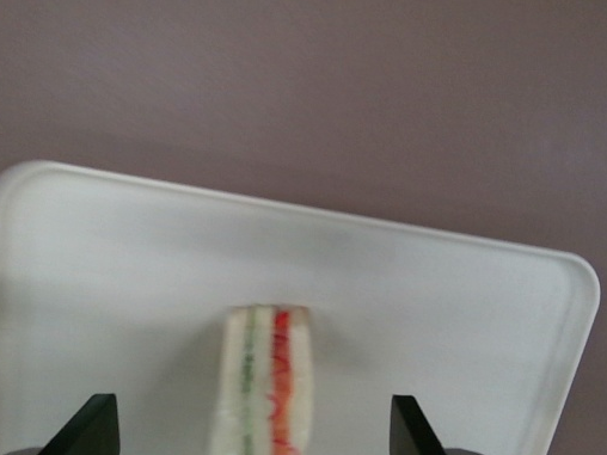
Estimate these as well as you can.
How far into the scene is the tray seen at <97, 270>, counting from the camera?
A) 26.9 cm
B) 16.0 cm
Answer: A) 26.9 cm
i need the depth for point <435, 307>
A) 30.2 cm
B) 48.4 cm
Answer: A) 30.2 cm
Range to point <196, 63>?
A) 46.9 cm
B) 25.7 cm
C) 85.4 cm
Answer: B) 25.7 cm
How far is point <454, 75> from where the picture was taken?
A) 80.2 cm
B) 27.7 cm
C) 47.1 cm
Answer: B) 27.7 cm
